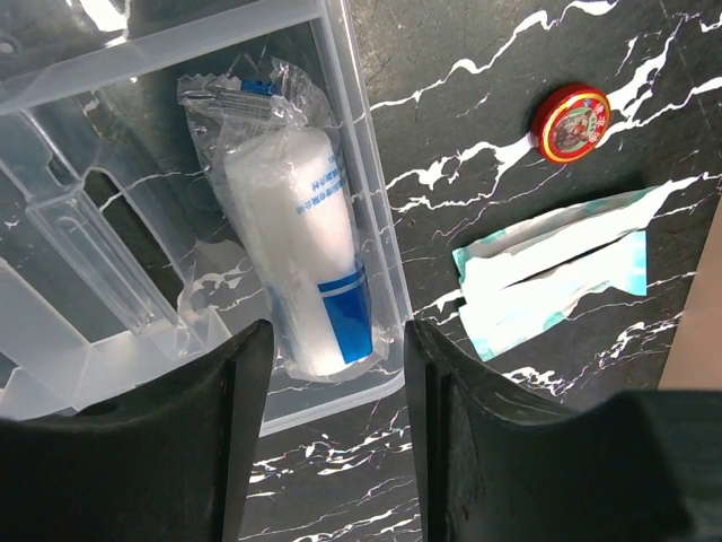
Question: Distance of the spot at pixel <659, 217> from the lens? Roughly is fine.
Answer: 20 cm

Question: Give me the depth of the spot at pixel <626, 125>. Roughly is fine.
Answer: 16 cm

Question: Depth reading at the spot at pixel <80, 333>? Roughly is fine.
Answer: 16 cm

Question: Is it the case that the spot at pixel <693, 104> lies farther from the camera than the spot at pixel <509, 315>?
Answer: No

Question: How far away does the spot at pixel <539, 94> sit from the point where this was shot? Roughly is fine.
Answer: 14 cm

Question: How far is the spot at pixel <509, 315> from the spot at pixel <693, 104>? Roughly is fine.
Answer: 11 cm

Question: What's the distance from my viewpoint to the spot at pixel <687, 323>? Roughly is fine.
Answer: 25 cm

